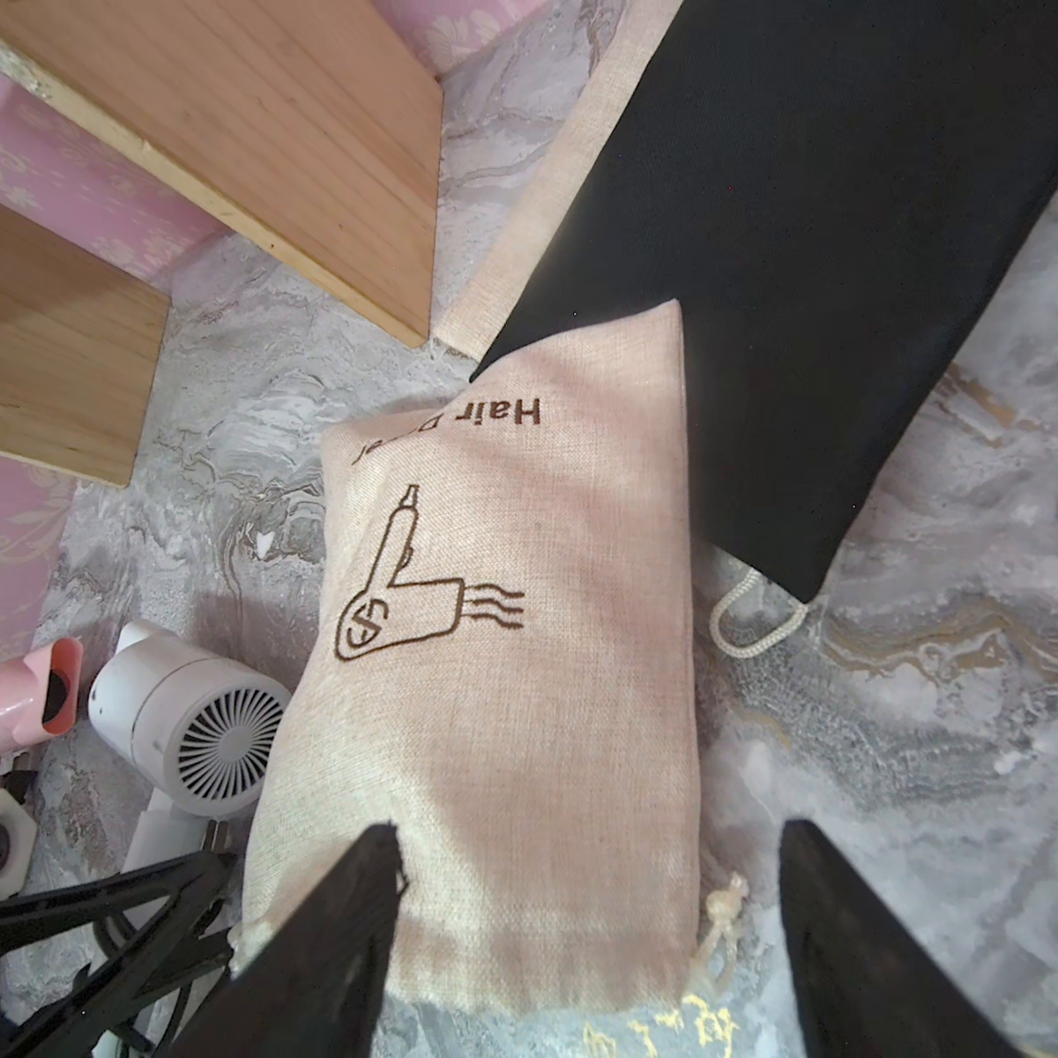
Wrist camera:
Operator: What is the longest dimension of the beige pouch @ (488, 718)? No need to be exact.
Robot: 19 centimeters
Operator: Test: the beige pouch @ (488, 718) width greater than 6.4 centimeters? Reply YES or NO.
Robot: YES
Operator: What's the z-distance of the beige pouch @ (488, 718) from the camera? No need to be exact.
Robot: 17 centimeters
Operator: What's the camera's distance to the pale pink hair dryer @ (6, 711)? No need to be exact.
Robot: 44 centimeters
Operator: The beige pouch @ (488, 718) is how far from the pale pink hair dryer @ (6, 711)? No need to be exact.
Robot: 49 centimeters
